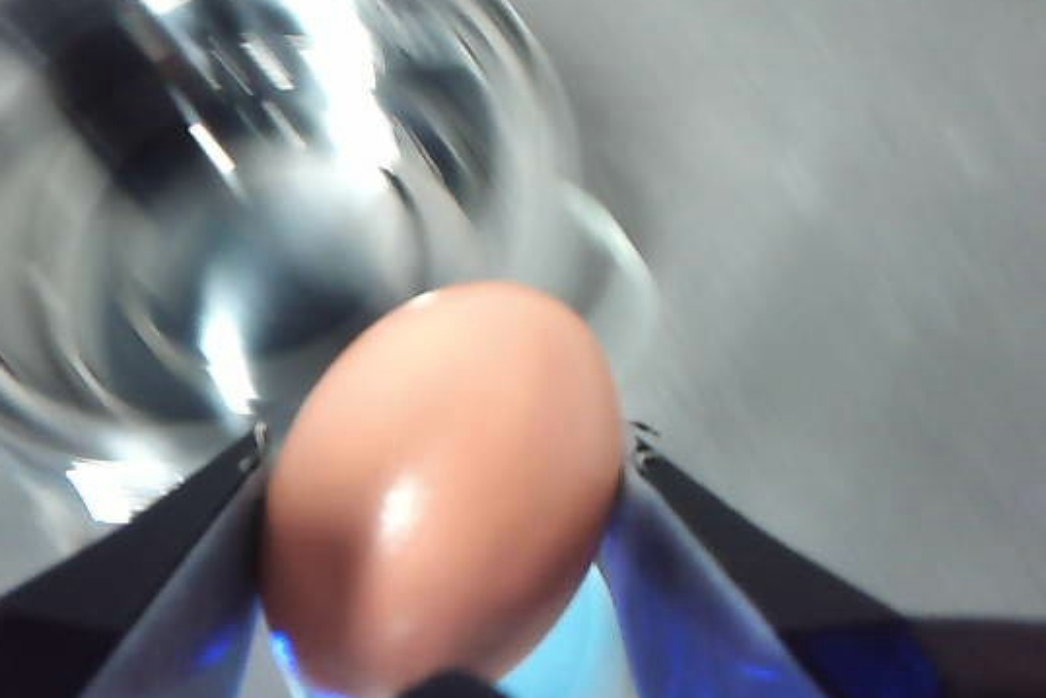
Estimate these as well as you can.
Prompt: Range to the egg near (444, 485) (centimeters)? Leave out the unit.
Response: 9.6

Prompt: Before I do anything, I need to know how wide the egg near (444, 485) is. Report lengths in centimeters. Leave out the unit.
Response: 4.0

